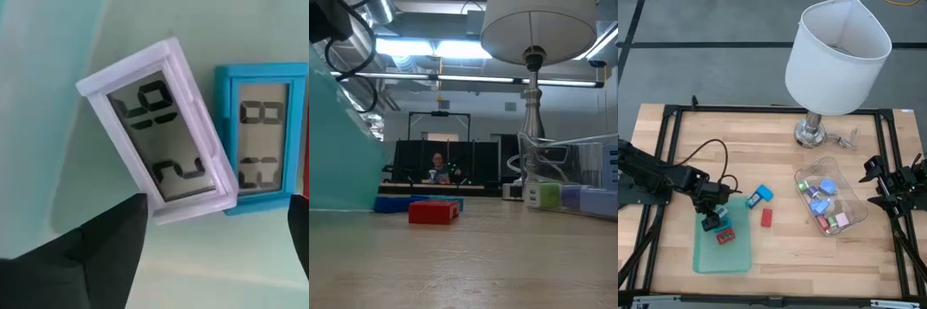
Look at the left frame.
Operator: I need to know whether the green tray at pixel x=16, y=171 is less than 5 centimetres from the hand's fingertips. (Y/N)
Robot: N
